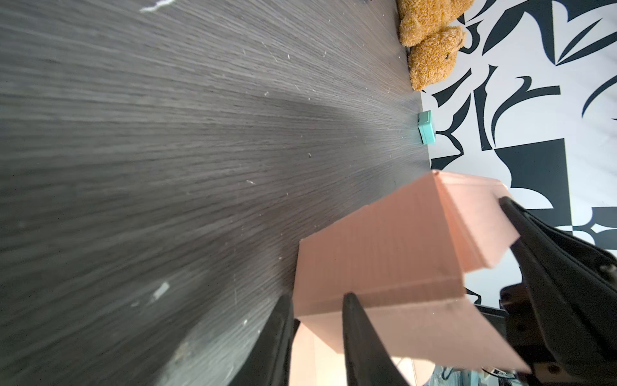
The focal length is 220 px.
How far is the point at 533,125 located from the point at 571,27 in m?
0.211

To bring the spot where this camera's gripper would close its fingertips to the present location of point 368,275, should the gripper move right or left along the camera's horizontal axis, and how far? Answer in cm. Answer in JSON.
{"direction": "right", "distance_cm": 2.5}

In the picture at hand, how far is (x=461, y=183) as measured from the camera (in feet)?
0.350

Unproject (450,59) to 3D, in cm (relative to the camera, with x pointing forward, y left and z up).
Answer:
(49.5, -30.7, 26.8)

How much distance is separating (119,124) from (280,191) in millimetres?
85

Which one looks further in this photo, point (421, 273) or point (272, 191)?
point (272, 191)

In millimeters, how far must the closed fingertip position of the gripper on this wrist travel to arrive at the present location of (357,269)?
28

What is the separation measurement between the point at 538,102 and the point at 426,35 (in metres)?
0.344

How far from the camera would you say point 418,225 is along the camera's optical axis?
93 mm

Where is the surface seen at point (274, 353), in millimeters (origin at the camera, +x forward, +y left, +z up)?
(64, 12, -47)

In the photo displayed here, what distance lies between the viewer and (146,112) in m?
0.088

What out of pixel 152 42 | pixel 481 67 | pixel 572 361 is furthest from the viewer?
pixel 481 67

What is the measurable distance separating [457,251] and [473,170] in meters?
0.706

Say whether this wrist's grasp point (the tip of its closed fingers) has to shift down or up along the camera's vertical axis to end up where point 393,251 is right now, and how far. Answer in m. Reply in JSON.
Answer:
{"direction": "up", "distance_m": 0.023}

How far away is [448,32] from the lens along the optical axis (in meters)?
0.472

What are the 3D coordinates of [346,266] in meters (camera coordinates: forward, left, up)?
(0.114, -0.016, -0.040)

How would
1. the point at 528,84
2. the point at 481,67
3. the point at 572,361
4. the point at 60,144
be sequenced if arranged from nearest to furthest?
the point at 60,144, the point at 572,361, the point at 528,84, the point at 481,67

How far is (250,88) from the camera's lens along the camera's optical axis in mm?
132

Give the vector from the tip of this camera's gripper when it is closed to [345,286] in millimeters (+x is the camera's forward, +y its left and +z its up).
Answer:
(14, -16, 3)

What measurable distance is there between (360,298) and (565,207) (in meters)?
0.756

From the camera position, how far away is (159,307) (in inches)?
3.37

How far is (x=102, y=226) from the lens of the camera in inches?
2.94

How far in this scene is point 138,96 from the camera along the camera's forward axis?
3.41 inches

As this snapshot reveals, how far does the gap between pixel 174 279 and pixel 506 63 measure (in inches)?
31.89

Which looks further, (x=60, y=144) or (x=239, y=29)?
(x=239, y=29)

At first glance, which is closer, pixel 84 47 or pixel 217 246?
pixel 84 47

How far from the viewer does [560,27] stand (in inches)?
19.94
